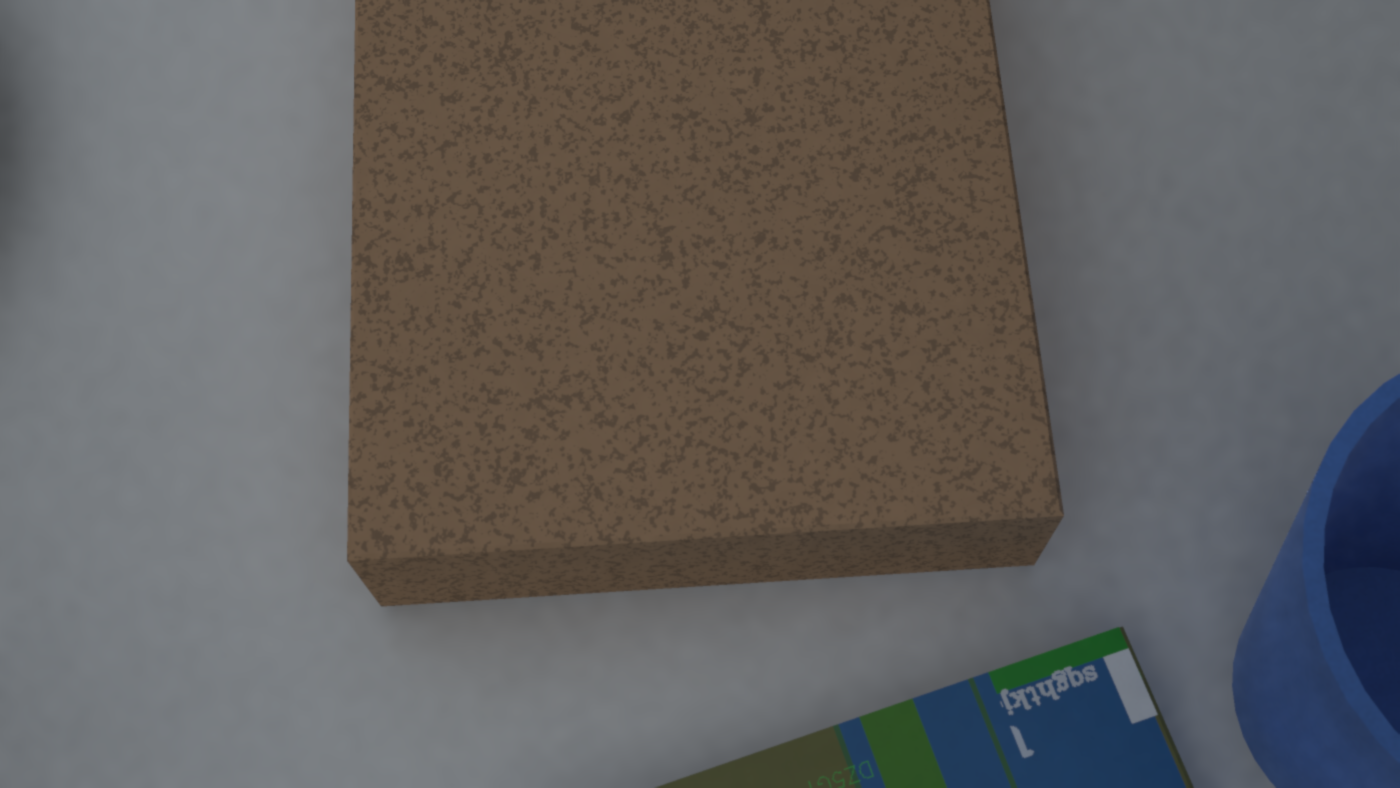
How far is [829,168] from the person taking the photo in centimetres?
32.2

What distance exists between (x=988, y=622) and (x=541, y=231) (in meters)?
0.11

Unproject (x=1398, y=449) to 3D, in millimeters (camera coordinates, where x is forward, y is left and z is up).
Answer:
(277, -112, -9)

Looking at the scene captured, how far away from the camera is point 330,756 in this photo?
0.32 meters

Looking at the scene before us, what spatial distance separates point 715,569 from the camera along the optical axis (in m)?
0.32

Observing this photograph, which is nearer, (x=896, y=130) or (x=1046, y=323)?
(x=896, y=130)

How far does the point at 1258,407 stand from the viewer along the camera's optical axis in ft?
1.11

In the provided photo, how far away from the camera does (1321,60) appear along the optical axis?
1.204 ft

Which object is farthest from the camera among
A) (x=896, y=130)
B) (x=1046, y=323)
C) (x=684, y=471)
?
(x=1046, y=323)

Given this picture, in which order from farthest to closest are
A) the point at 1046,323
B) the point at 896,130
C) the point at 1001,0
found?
the point at 1001,0 → the point at 1046,323 → the point at 896,130

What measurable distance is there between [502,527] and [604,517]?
1.8 centimetres

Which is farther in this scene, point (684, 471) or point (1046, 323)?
point (1046, 323)

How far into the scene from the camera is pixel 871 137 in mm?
324

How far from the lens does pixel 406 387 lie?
1.008 ft

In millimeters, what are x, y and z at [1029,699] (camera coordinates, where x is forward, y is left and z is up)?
(308, -59, -55)

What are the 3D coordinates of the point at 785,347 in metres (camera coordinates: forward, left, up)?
(0.309, -0.015, 0.008)

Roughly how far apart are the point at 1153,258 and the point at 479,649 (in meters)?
0.16

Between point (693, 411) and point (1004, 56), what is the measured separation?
11.9cm

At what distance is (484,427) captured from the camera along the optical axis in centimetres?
30.4

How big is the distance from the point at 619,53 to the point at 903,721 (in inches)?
5.38

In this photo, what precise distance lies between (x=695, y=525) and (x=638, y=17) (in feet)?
0.34

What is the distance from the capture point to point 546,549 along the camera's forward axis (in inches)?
11.70
